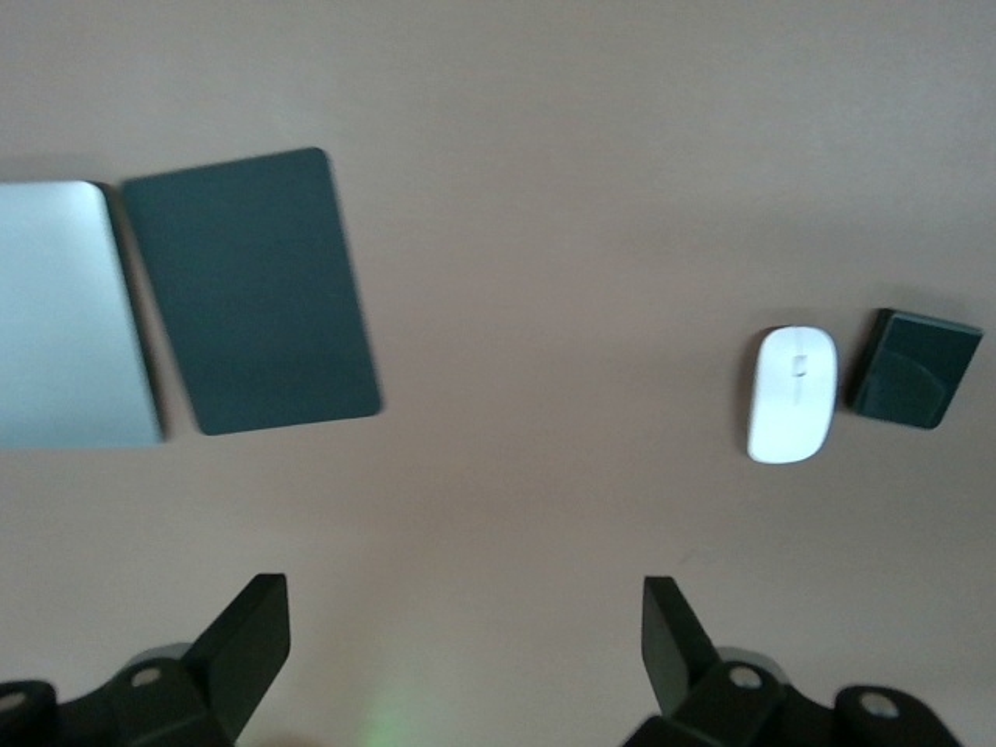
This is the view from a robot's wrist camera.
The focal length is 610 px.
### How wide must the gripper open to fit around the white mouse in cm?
6.2

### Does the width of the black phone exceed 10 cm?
Nope.

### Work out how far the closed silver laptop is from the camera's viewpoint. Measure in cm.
46.2

